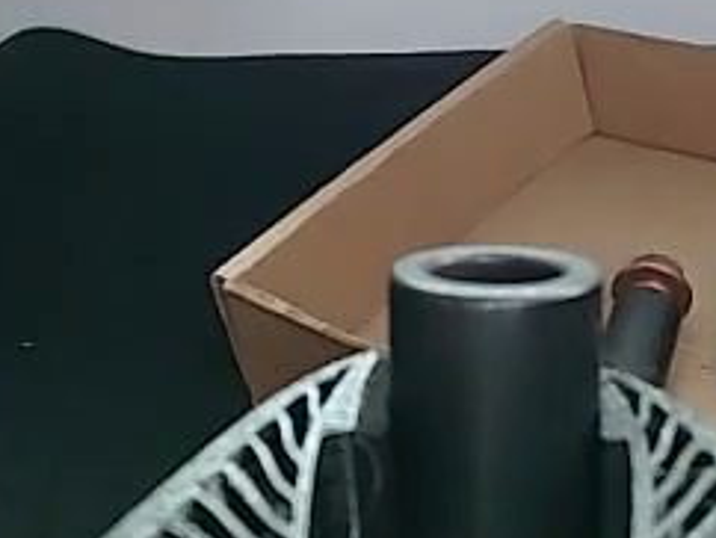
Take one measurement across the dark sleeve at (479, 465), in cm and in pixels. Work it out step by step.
Physical size ≈ 1.9 cm
Edges: (392, 465), (599, 465)
Size in the image = 599 - 392 = 207 px
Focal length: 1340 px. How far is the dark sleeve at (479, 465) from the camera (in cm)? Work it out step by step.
Depth = focal length * physical size / size in the image = 1340 * 1.9 / 207 = 12.3 cm
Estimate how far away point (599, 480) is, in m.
0.123
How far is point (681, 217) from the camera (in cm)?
39.6
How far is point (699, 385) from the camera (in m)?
0.334
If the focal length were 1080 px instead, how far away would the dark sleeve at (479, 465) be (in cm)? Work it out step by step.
Depth = focal length * physical size / size in the image = 1080 * 1.9 / 207 = 9.9 cm
